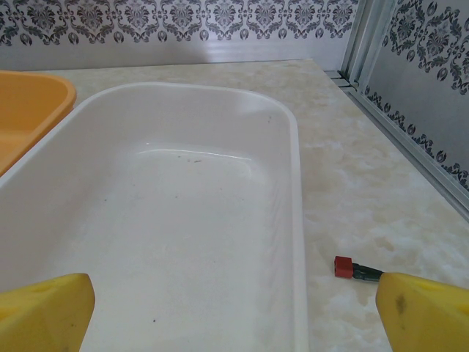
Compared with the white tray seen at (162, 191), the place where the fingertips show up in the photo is lower.
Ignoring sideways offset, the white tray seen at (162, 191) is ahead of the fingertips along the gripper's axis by 14 centimeters.
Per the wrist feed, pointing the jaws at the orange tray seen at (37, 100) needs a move up.
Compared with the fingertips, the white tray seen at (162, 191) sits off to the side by 6 centimeters to the left.
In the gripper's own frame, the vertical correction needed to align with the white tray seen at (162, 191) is 4 centimeters down.
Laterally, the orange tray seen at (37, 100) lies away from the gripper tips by 18 centimeters to the left.
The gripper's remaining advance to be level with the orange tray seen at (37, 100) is 20 centimeters.
